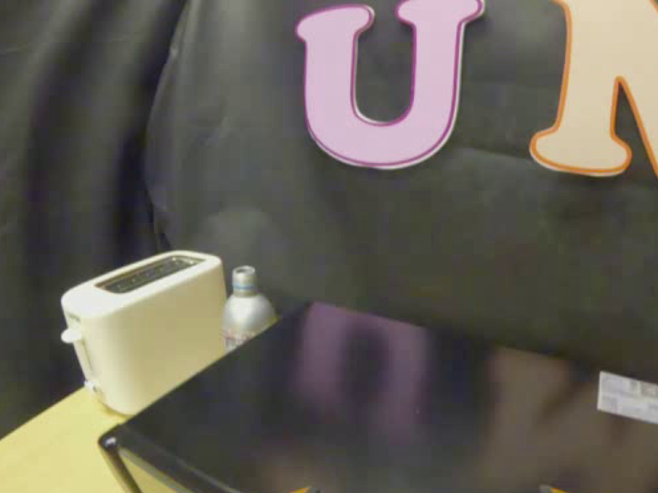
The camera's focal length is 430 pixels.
The range from the camera to the silver bottle at pixel [246, 308] is 18.2 inches.
The real-world distance between the black toaster oven at pixel [431, 427] and the silver bottle at pixel [246, 308] is approximately 11.9 inches.
Straight-line distance, the surface at [157, 337] to the white slot toaster at pixel [142, 328]: 1.1 inches.
